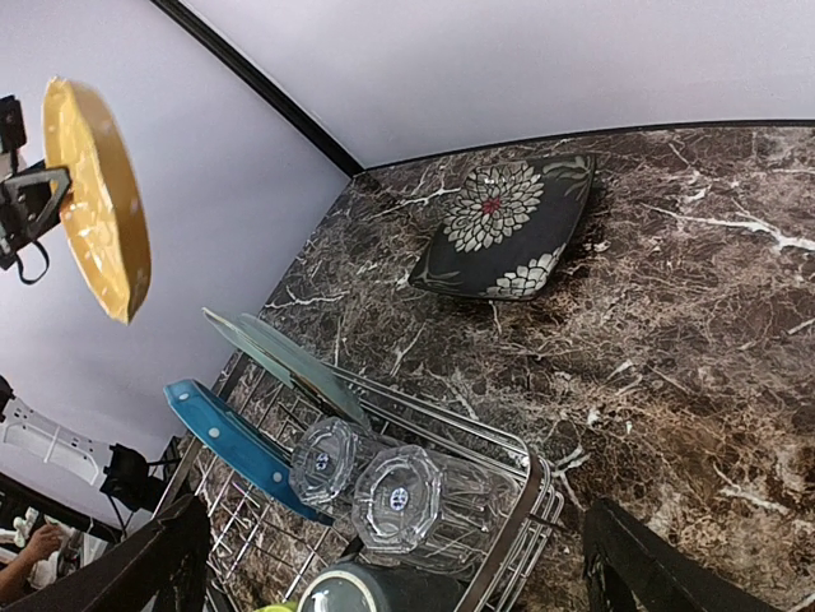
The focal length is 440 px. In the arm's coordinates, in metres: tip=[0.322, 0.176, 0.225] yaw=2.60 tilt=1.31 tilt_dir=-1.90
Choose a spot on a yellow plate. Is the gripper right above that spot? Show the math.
Yellow plate: pixel (85, 139)
Spot straight below the gripper: (617, 580)
Offset right in the picture ≈ -0.116 m
Offset up in the picture ≈ 0.178 m
Picture right, in the arm's axes = (cos(yaw), sin(yaw)) = (cos(2.60), sin(2.60)) = (-0.857, 0.516)
Picture up, in the arm's axes = (-sin(yaw), cos(yaw)) = (-0.516, -0.857)
Move = offset right × picture right + offset up × picture up = -0.116 × (-0.857, 0.516) + 0.178 × (-0.516, -0.857) = (0.008, -0.212) m
Target = tip + move = (0.322, 0.176) + (0.008, -0.212) = (0.330, -0.036) m
Distance to move = √(0.008² + (-0.212)²) = 0.212 m
Lined up (within 0.02 m)? 0.212 ≥ 0.02, so no
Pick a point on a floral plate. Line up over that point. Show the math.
Floral plate: pixel (497, 247)
Spot straight below the gripper: (617, 580)
Offset right in the picture ≈ -0.028 m
Offset up in the picture ≈ 0.343 m
Picture right, in the arm's axes = (cos(yaw), sin(yaw)) = (cos(2.60), sin(2.60)) = (-0.857, 0.516)
Picture up, in the arm's axes = (-sin(yaw), cos(yaw)) = (-0.516, -0.857)
Move = offset right × picture right + offset up × picture up = -0.028 × (-0.857, 0.516) + 0.343 × (-0.516, -0.857) = (-0.153, -0.308) m
Target = tip + move = (0.322, 0.176) + (-0.153, -0.308) = (0.169, -0.132) m
Distance to move = √((-0.153)² + (-0.308)²) = 0.344 m
Lined up to begin with (within 0.02 m)? 0.344 ≥ 0.02, so no
